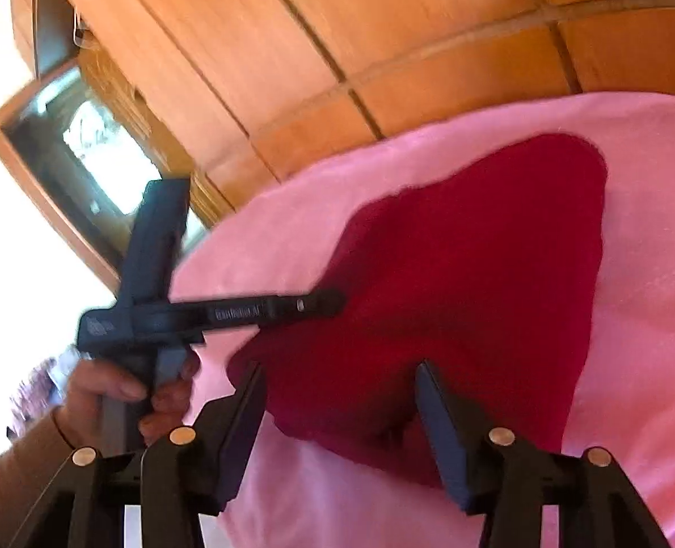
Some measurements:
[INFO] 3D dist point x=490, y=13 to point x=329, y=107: 35.0 centimeters
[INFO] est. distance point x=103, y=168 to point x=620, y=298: 302.7 centimeters
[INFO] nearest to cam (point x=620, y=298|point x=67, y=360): point x=620, y=298
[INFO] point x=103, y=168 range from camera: 223.8 centimeters
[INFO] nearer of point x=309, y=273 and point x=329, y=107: point x=309, y=273
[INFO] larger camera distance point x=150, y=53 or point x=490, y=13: point x=150, y=53
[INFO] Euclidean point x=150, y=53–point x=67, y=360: 178.7 centimeters
